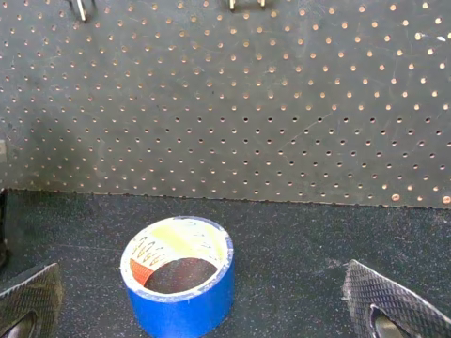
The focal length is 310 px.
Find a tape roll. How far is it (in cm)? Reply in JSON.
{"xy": [178, 253], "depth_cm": 30.1}
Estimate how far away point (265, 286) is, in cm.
27.1
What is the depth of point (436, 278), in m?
0.265
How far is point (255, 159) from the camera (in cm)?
35.6
